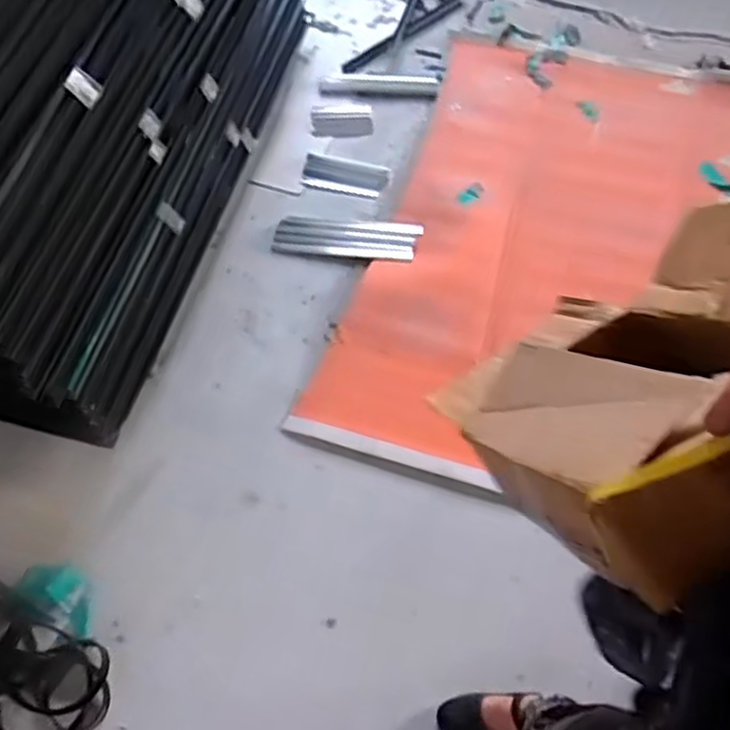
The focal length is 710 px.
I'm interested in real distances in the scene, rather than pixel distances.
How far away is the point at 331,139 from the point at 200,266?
22.28 inches

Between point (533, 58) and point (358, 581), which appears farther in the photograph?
point (533, 58)

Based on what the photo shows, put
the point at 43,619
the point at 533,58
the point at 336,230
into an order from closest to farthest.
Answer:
1. the point at 43,619
2. the point at 336,230
3. the point at 533,58

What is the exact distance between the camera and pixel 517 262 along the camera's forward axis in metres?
1.758

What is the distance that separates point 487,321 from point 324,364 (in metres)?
0.400

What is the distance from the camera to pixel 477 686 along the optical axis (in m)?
1.347

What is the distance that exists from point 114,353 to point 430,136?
1069mm

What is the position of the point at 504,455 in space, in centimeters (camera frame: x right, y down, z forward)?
(15.2, 9.9, 78.1)

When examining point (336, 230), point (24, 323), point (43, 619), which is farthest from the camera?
point (336, 230)

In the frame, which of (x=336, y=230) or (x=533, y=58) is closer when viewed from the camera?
(x=336, y=230)

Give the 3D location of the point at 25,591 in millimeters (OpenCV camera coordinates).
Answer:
(-683, 455, 1435)

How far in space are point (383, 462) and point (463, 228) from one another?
0.664 meters

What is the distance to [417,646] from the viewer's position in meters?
1.394

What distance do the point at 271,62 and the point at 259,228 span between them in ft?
1.804

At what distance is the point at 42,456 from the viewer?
1.532m

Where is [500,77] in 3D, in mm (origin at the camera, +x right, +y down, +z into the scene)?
(397, -844, 2096)

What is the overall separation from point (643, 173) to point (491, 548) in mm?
1106

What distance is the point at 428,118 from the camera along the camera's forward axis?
205.8cm

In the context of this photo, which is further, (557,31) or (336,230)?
(557,31)

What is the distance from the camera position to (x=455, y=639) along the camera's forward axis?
4.580 ft

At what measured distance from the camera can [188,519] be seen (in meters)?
1.499

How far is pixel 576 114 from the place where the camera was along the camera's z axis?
2.012 meters

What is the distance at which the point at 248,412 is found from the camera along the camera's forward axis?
1.597 metres
